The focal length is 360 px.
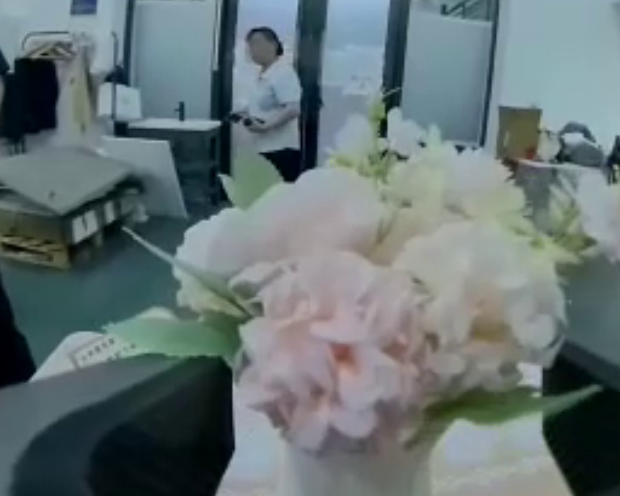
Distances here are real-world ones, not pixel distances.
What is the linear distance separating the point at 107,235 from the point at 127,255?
0.355 metres

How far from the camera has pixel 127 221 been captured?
2.894 m

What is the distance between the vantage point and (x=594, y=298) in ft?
6.589

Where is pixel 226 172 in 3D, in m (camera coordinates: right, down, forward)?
(-0.799, -0.684, 3.437)

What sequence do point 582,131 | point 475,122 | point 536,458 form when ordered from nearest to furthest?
point 536,458, point 582,131, point 475,122

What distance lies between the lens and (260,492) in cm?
32.9

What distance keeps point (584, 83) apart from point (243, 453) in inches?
152.40

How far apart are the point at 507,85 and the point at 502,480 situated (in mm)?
3294

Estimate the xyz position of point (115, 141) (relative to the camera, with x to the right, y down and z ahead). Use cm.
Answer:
(-155.4, -76.4, 272.2)

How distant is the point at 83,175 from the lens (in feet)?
7.700

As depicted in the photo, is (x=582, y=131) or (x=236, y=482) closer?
(x=236, y=482)

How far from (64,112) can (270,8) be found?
6.884 ft

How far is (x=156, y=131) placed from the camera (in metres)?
2.983

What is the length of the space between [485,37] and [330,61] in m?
1.547

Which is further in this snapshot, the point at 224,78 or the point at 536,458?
the point at 224,78

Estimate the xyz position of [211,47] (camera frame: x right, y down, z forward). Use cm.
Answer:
(-97.5, -179.0, 305.6)

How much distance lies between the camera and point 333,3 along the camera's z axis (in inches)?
111.06

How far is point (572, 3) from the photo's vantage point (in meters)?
2.302

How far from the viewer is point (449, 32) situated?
2.837 m

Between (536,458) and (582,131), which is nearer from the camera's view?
(536,458)

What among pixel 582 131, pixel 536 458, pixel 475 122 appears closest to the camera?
pixel 536 458

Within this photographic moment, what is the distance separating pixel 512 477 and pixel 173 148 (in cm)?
340.9

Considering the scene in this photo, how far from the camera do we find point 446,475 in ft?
1.080
